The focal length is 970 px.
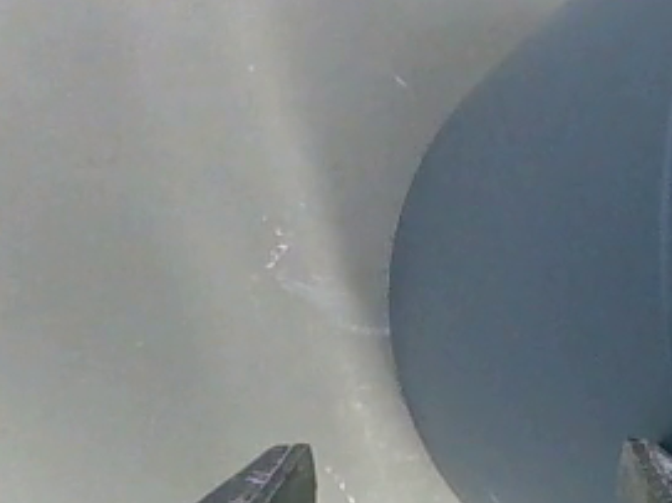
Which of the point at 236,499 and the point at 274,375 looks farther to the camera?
the point at 274,375

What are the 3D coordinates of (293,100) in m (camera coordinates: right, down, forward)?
(-0.014, -0.053, 0.353)

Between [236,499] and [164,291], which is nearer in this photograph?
[236,499]

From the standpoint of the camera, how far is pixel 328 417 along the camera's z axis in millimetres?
346

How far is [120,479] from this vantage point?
337mm

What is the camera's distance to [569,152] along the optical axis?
174mm

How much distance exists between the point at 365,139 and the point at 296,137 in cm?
2.5

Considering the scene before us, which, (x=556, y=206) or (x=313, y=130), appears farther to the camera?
(x=313, y=130)

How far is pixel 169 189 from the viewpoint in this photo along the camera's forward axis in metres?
0.35

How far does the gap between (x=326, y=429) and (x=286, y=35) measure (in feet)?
0.46

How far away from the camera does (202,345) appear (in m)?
0.34

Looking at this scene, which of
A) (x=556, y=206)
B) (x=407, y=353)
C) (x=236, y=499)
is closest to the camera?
(x=236, y=499)

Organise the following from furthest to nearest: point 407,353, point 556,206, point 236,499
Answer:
point 407,353 > point 556,206 > point 236,499

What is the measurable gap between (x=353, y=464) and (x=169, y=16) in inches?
6.64

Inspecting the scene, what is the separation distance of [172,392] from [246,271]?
4.9 cm

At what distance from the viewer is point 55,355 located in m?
0.34

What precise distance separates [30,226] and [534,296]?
0.21 metres

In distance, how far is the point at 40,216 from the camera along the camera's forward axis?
341mm

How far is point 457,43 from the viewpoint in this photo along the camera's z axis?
36.1 cm

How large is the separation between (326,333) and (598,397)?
0.20 metres

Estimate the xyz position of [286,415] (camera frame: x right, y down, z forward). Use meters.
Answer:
(-0.017, 0.058, 0.344)

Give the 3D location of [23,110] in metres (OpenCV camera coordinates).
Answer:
(-0.103, -0.046, 0.343)

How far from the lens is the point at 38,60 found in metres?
0.34
